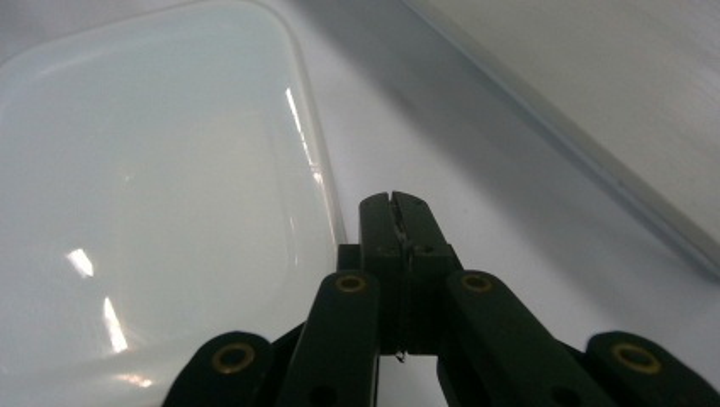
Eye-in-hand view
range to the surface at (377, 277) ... 79mm.
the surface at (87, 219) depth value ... 176mm.
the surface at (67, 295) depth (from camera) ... 164mm.
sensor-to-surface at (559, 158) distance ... 165mm.
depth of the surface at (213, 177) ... 177mm.
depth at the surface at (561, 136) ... 167mm.
